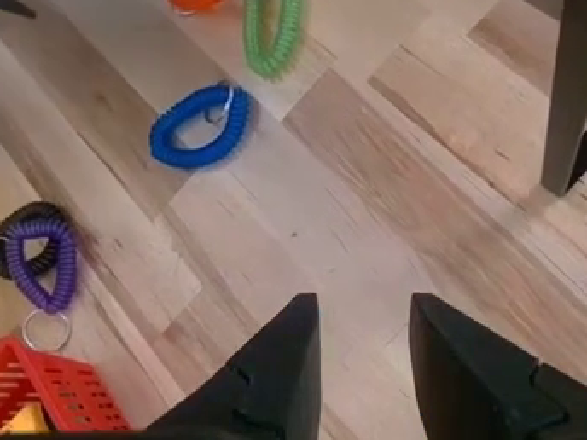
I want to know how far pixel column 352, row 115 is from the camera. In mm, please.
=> Approx. 275 mm
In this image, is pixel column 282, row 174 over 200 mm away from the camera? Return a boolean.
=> True
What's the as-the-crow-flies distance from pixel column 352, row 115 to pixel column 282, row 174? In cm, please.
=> Approx. 4.6 cm
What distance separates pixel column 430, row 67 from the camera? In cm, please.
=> Approx. 26.4 cm
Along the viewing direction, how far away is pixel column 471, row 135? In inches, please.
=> Approx. 9.9 in
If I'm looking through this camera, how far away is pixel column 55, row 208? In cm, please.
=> Approx. 33.0 cm
